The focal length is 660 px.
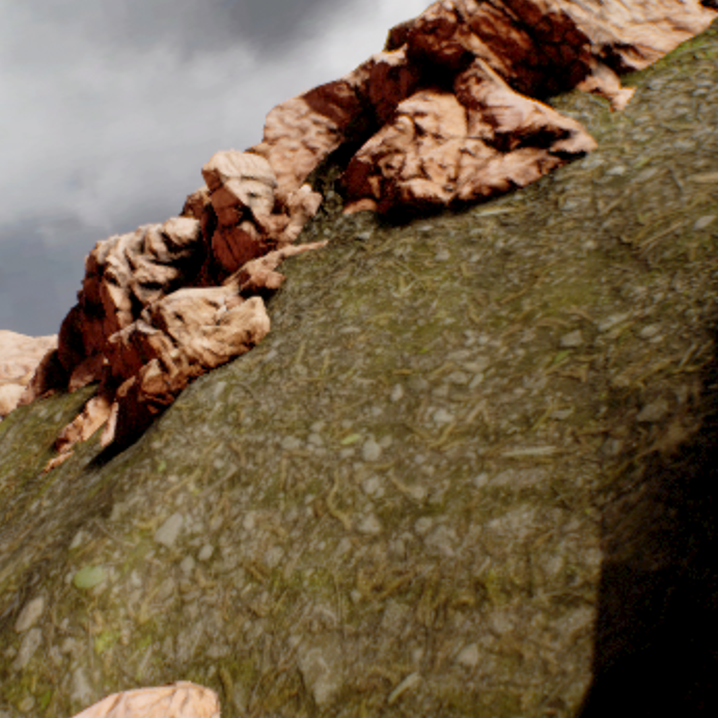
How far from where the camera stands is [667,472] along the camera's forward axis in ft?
60.6

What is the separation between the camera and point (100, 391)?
4926cm

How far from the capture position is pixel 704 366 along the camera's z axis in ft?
67.6

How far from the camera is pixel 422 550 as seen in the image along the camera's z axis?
2180cm

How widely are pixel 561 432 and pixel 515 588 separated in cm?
600

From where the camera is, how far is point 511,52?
149ft

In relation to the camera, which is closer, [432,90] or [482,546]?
[482,546]

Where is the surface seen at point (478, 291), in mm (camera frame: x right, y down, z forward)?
(5432, -3310, 33139)

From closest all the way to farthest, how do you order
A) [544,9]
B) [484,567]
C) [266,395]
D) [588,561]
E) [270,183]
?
[588,561], [484,567], [266,395], [544,9], [270,183]

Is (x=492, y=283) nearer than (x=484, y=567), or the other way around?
(x=484, y=567)

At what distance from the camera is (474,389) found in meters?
27.6

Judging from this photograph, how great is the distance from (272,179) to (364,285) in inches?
751

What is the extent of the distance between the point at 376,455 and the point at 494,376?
5633 mm

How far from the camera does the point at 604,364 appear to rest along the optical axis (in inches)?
969

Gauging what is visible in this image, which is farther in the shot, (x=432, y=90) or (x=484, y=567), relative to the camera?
(x=432, y=90)

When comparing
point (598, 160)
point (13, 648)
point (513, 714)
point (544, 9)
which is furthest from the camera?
point (544, 9)

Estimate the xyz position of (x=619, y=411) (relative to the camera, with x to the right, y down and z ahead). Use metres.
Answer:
(7.66, 1.53, 22.08)

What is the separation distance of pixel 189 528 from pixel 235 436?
510 cm

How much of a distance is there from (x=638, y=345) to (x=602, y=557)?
8546 millimetres

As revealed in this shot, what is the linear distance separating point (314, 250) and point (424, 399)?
18780 millimetres

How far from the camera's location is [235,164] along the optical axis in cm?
5078

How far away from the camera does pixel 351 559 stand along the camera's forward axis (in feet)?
75.1

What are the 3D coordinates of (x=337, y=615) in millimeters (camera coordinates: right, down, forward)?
(-839, 7858, 21214)
